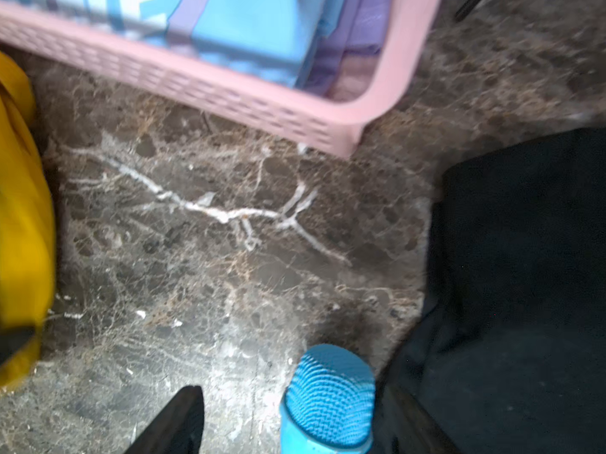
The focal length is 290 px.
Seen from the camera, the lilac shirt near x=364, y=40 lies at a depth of 16.9cm.
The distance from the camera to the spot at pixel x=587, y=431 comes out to 15.2cm.
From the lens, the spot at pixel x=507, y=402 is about 15.7cm away.
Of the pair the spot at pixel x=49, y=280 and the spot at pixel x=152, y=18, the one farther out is the spot at pixel x=49, y=280.
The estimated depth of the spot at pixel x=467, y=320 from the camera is 16.3cm.
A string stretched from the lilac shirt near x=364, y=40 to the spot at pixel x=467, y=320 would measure 15.9cm.
